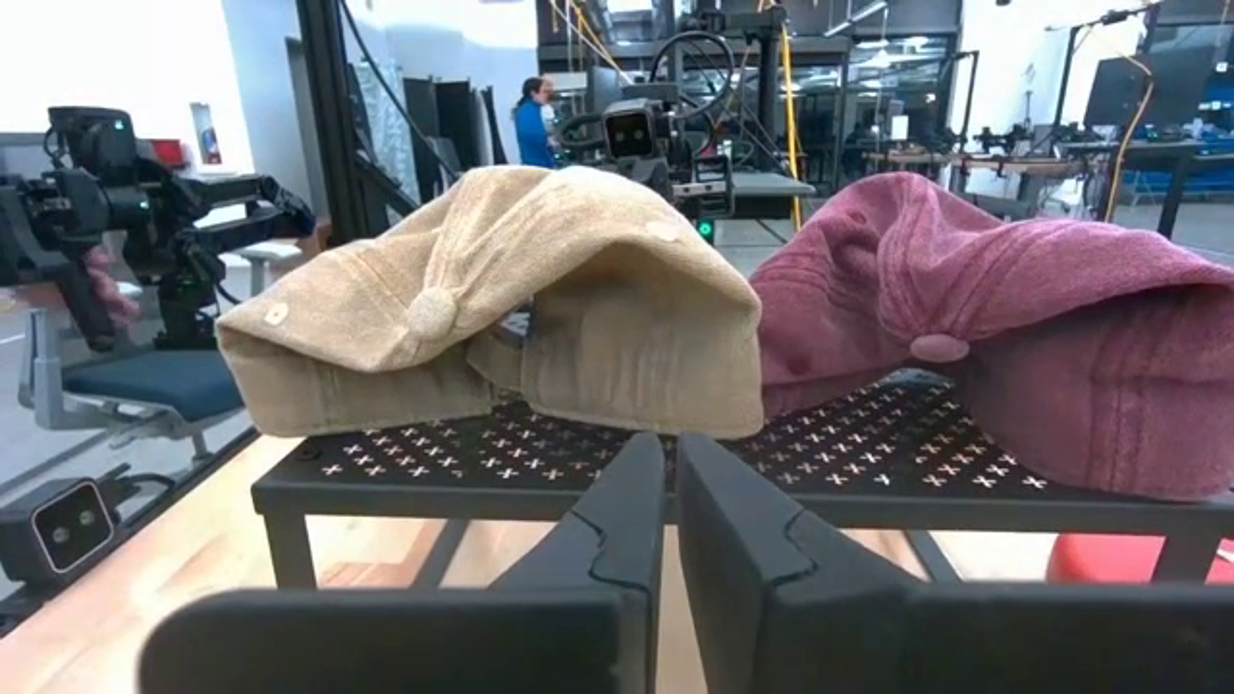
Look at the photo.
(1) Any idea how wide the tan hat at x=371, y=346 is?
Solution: 9.8 cm.
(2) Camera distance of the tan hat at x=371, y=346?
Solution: 21.2 cm.
